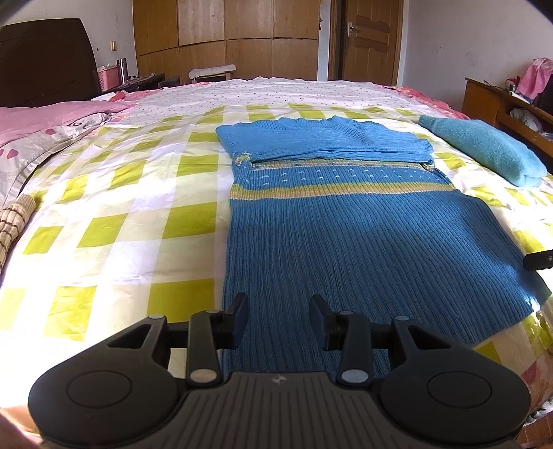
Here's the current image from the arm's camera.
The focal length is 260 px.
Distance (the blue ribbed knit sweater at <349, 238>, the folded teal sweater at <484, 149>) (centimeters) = 46.1
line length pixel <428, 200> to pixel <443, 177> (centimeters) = 11.1
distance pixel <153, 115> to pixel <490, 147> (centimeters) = 90.2
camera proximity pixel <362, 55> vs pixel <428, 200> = pixel <428, 200>
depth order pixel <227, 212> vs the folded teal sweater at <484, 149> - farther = folded teal sweater at <484, 149>
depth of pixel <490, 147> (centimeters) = 38.4
